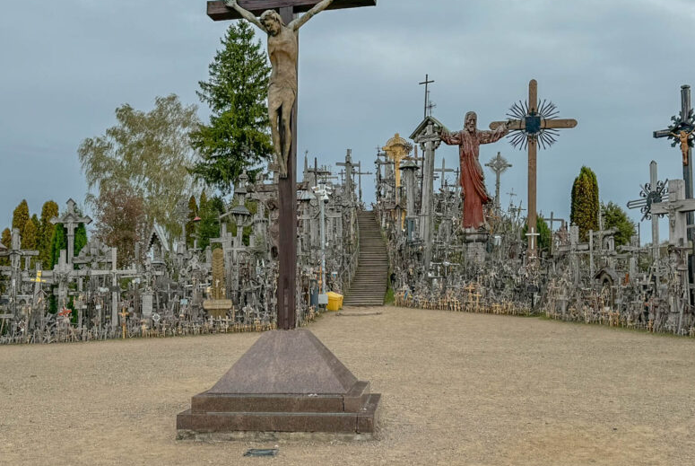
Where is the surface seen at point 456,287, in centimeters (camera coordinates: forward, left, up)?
(2361, -347, -175)

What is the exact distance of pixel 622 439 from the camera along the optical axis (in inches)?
273

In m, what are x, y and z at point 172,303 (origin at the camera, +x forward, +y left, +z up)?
(19.40, 4.72, -1.89)

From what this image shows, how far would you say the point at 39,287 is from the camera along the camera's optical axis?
18527 millimetres

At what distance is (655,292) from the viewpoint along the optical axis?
1831cm

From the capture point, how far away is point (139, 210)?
34890 millimetres

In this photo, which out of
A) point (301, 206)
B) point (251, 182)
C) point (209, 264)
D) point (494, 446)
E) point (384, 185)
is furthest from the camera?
point (384, 185)

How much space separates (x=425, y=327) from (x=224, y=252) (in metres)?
6.23

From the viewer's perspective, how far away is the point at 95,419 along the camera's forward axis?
8099 millimetres

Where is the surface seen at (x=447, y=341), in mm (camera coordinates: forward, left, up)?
(15727, -2136, -2315)

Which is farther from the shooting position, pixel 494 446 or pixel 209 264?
pixel 209 264

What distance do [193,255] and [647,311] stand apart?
13.4m

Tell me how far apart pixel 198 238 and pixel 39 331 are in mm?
15960

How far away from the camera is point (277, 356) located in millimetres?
7414

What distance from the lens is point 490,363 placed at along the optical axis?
12.4m

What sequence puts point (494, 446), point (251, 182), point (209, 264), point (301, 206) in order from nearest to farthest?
point (494, 446) < point (209, 264) < point (301, 206) < point (251, 182)

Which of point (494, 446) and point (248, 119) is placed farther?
point (248, 119)

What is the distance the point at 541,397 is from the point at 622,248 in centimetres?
1418

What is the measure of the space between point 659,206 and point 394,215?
64.3 feet

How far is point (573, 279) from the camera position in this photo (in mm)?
21651

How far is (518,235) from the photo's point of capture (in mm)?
30100

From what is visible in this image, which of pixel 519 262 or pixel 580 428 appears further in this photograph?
pixel 519 262

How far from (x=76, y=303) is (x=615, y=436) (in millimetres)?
14816
